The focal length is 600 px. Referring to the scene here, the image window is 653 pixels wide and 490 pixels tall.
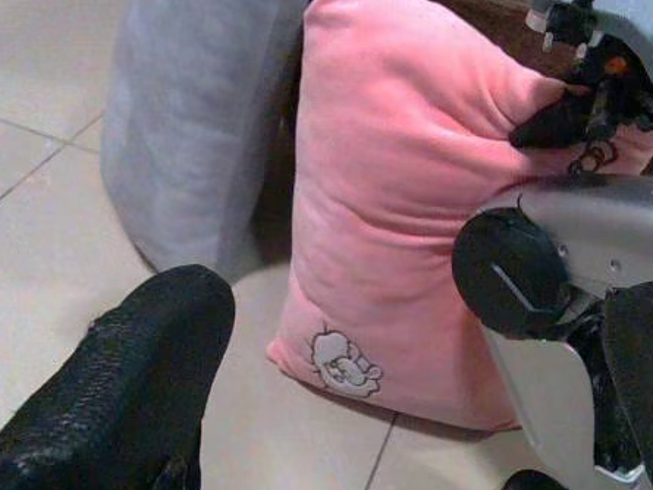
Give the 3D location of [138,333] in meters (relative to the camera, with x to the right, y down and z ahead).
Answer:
(-0.022, 0.011, 0.074)

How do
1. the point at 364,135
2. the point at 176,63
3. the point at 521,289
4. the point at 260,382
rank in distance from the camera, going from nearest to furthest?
the point at 521,289 < the point at 364,135 < the point at 176,63 < the point at 260,382

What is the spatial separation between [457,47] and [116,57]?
1.259ft

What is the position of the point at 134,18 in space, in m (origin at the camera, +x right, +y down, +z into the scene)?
(-0.181, -0.215, 0.582)

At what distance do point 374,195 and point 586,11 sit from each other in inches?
7.87

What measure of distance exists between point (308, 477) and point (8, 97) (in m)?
0.749

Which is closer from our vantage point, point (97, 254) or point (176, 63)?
point (176, 63)

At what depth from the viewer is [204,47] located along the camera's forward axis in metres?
0.525

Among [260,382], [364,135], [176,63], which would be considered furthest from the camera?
[260,382]

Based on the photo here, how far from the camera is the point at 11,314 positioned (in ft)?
2.270

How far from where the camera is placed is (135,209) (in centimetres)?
66.2

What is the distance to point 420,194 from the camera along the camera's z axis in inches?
16.92

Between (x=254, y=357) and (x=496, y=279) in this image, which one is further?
(x=254, y=357)

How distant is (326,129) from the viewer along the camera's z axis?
46.8 centimetres

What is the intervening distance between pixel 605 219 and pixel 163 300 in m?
0.301

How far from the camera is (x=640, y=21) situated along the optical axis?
0.290 metres

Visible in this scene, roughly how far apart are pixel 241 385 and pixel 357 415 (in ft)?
0.420

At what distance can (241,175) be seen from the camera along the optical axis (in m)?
0.606

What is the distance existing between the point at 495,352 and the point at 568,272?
0.395 feet

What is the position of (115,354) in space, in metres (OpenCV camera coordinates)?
(-0.024, 0.013, 0.070)

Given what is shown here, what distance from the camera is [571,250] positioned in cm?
34.7

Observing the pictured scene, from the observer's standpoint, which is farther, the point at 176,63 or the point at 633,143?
the point at 176,63

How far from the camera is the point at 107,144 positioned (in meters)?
0.685
